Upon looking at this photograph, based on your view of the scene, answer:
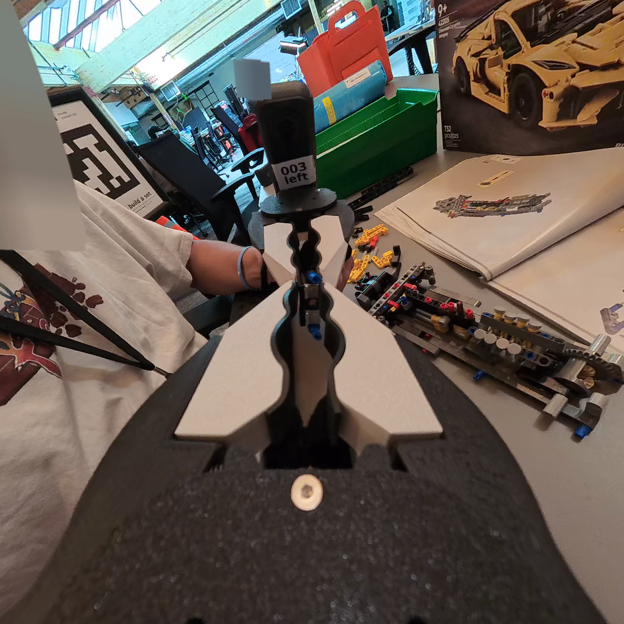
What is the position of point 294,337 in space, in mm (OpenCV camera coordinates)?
(-23, 34, 349)

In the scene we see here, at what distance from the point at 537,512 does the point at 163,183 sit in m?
2.164

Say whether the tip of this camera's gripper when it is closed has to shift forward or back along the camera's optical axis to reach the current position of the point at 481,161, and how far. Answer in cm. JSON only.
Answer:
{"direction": "forward", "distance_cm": 28.8}

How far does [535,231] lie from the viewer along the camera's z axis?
0.893ft

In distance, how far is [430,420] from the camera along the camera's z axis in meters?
0.066

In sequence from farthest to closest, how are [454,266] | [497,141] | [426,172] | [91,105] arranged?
[91,105], [426,172], [497,141], [454,266]

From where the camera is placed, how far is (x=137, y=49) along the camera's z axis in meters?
4.390

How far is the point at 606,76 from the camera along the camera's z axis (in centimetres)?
27.8

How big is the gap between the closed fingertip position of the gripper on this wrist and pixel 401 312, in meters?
0.171

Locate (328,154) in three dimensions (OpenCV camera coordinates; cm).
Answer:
(3.2, -30.9, 51.2)

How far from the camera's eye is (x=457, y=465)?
57 mm

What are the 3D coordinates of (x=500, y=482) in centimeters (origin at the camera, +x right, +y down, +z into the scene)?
(3.9, 3.6, 5.5)

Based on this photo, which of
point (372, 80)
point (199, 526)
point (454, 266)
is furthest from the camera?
point (372, 80)

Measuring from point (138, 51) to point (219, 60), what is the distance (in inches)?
51.23

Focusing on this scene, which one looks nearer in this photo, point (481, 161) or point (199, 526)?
point (199, 526)

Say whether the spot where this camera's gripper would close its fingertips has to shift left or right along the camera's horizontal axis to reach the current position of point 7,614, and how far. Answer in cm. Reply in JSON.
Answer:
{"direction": "left", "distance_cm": 21.7}

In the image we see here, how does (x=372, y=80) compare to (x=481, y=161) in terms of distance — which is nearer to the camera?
(x=481, y=161)

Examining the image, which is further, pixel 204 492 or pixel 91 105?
pixel 91 105

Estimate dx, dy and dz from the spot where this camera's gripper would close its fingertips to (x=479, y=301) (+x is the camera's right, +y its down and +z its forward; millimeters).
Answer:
(164, 5, 104)

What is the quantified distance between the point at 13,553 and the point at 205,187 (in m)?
1.540

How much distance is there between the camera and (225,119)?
289.0cm

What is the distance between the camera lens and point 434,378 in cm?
7.8

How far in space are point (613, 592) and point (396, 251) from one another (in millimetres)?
327

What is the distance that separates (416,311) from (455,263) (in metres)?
0.090

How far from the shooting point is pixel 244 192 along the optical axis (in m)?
2.739

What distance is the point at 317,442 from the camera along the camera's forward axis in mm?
240

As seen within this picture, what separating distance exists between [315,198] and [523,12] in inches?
14.10
